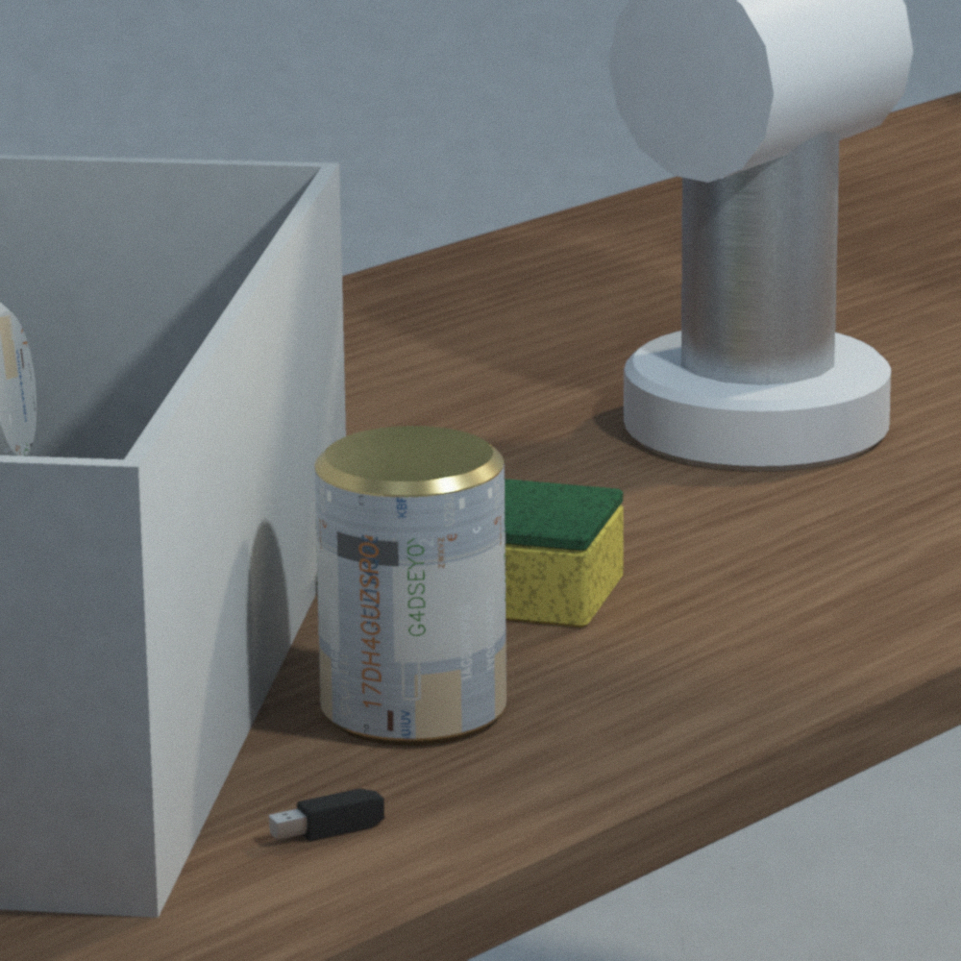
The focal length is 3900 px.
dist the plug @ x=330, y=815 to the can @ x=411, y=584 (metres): 0.10
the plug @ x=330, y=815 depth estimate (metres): 1.44
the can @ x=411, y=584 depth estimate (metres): 1.50
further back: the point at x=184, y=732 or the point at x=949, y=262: point at x=949, y=262
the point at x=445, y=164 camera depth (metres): 5.15
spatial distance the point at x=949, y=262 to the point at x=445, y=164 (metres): 3.03
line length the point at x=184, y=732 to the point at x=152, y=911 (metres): 0.07
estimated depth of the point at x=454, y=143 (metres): 5.25
